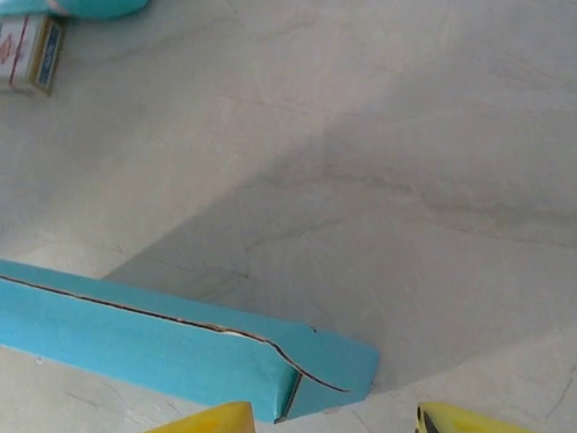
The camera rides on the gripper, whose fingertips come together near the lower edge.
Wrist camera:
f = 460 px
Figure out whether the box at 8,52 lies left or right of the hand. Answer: left
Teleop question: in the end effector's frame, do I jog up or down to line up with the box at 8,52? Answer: up
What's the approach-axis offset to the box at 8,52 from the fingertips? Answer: approx. 31.2 centimetres
